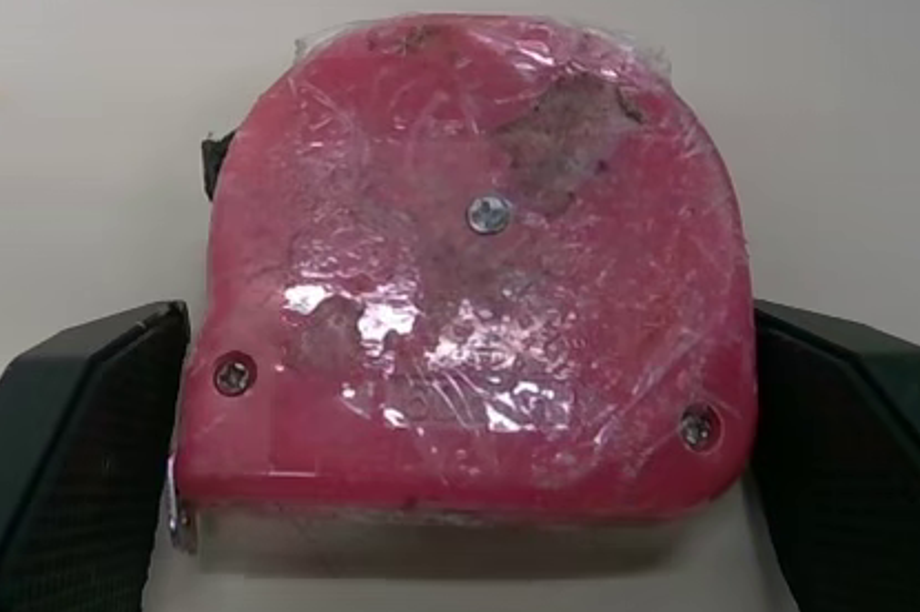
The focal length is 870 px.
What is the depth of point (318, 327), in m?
0.08
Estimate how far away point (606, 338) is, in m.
0.08
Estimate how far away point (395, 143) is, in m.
0.09
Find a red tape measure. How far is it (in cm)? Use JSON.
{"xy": [473, 302], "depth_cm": 8.5}
